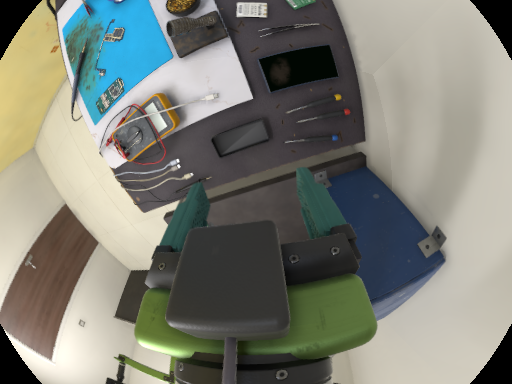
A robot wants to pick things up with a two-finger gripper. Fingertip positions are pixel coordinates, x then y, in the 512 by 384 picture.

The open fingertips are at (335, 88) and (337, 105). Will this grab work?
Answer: Yes

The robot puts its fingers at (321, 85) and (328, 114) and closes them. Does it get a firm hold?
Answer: No

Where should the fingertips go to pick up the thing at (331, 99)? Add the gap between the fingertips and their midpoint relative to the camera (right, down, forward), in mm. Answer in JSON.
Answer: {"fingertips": [[311, 95], [315, 111]], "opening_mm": 34, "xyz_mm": [112, -172, 294]}

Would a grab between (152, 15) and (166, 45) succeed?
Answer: No

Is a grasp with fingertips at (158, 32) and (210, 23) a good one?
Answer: Yes

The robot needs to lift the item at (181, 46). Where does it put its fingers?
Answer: [[171, 49], [184, 11]]

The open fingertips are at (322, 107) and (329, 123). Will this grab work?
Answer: Yes

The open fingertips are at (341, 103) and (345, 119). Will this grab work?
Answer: Yes

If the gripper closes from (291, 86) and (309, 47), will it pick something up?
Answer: No

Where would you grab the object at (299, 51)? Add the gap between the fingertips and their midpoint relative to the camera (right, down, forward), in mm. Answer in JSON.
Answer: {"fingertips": [[292, 45], [307, 88]], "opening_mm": 90, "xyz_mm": [82, -230, 253]}

